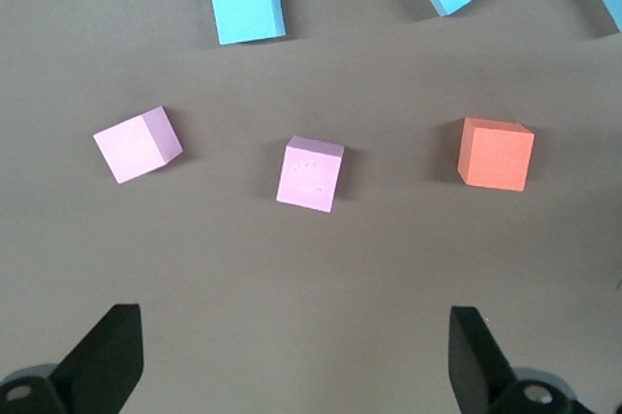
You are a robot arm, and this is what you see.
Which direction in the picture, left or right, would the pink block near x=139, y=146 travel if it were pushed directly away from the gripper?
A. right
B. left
B
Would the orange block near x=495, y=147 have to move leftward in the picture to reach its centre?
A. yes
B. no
A
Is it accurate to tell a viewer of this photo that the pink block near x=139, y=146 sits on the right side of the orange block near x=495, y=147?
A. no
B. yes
A
